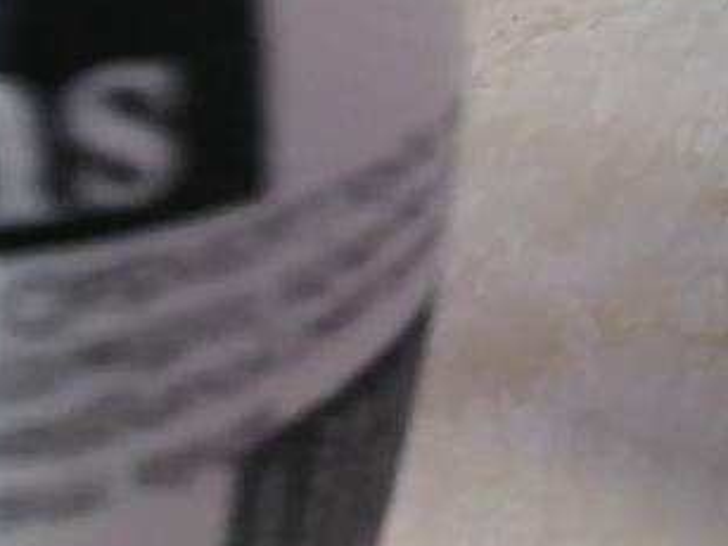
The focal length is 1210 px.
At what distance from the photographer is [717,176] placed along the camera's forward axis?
0.42 meters

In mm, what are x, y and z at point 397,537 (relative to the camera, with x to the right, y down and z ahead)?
(13, 95, 431)

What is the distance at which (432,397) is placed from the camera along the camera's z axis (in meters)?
0.46

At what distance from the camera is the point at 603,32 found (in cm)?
51.2

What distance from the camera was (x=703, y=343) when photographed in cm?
38.2

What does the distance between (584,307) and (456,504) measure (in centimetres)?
8.3

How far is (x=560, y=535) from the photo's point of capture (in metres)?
0.38

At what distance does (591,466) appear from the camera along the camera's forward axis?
0.39 metres

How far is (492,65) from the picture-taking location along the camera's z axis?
562 mm

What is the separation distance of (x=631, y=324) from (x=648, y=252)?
2.9 cm

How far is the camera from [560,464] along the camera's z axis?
39.6 centimetres

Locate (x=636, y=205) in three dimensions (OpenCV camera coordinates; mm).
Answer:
(99, -25, 439)

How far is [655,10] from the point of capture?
1.621 feet

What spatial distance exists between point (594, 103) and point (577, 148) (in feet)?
0.07

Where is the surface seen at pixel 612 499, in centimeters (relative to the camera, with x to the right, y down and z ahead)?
(7.8, 7.0, 37.2)
